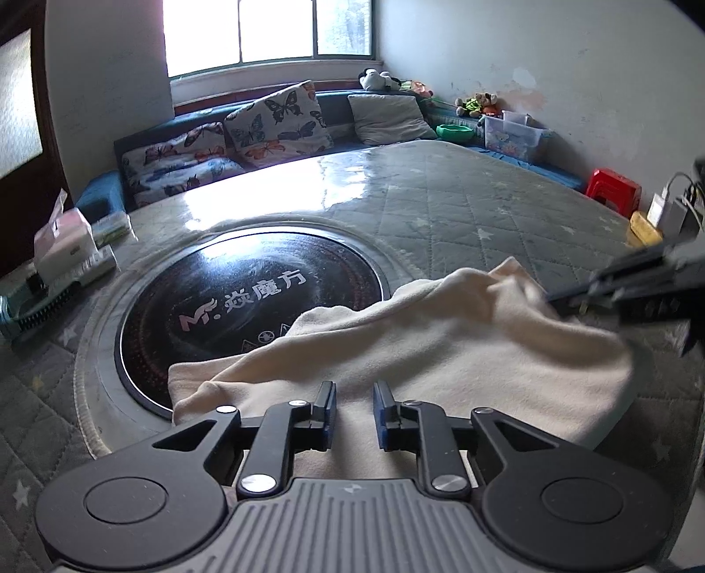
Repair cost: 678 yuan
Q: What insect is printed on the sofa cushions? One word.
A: Butterflies
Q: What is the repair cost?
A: The repair cost is 678 yuan.
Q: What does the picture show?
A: A black gripper faces a piece of cream fabric on a grey covered table, with a sofa and a window behind.
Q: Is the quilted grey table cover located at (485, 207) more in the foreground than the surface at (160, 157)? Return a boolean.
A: true
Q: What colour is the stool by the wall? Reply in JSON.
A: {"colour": "red"}
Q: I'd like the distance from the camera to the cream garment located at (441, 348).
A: 18.0 centimeters.
